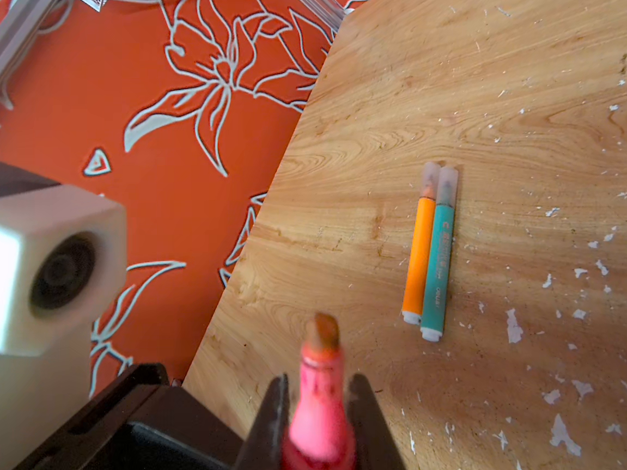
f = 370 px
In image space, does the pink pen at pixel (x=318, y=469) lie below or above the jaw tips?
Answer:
In the picture, the pink pen at pixel (x=318, y=469) is below the jaw tips.
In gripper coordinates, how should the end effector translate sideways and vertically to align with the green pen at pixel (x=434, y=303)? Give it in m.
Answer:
The in-plane displacement from the gripper axis to the green pen at pixel (x=434, y=303) amounts to 0.087m right and 0.104m down.
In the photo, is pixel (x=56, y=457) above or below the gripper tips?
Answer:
In the photo, pixel (x=56, y=457) is below the gripper tips.
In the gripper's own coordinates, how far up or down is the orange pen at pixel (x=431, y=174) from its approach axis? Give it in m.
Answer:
The TCP, moving up or down in the gripper's frame to center on the orange pen at pixel (x=431, y=174), needs to go 0.054m down.
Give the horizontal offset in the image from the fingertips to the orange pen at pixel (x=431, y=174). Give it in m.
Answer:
Roughly 0.105m right for the orange pen at pixel (x=431, y=174).
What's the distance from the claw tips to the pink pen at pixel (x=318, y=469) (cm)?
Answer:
roughly 3.2cm
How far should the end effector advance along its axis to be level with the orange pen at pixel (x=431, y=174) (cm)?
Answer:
Estimated 23.9cm.
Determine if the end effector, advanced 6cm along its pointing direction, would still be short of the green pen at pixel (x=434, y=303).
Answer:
Yes
